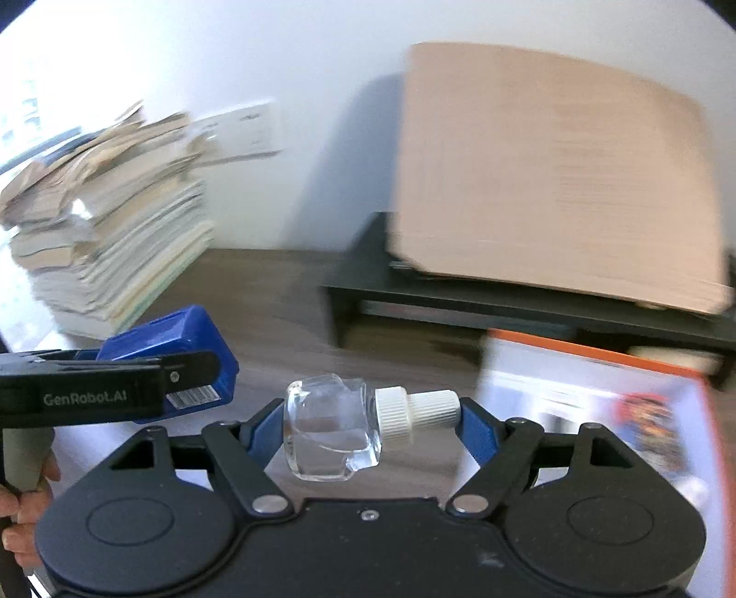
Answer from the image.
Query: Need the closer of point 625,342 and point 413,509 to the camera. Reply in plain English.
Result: Point 413,509 is closer.
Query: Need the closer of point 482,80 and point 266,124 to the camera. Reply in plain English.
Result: Point 482,80 is closer.
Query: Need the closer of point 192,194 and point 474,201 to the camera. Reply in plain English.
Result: Point 474,201 is closer.
